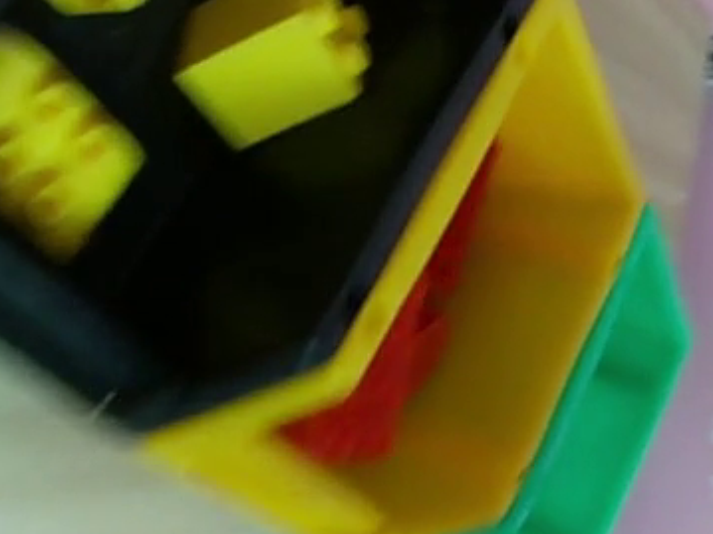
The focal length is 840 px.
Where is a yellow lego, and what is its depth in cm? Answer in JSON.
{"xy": [275, 56], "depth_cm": 21.7}
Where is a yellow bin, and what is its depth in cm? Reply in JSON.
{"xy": [555, 223], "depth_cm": 32.6}
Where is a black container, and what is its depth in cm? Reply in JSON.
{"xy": [231, 268], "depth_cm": 21.8}
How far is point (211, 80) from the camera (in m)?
0.221
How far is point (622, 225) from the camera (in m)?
0.311
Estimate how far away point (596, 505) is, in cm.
37.4
